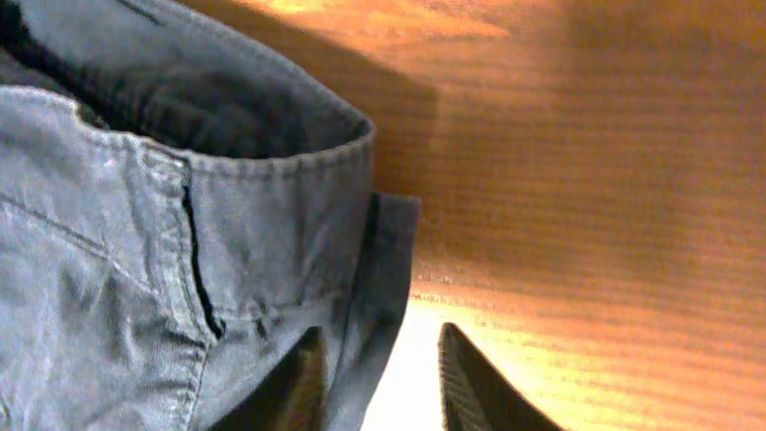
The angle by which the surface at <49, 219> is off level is 8 deg.
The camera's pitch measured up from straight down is 9 deg.
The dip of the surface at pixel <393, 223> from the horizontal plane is 25 deg.
